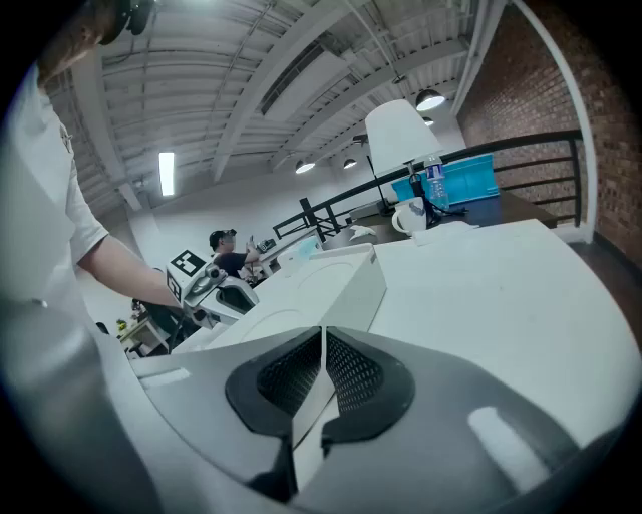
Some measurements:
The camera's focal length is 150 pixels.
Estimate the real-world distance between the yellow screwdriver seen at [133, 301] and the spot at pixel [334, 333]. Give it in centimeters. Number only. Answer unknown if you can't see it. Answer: unknown
From where this photo was taken, how far away is the spot at pixel [415, 134], in centimeters? Number only. Answer: 33
I'm trying to figure out if the spot at pixel [213, 137] or the box seen at [310, 290] is closer to the camera. Which? Answer unknown if you can't see it. Answer: box seen at [310, 290]
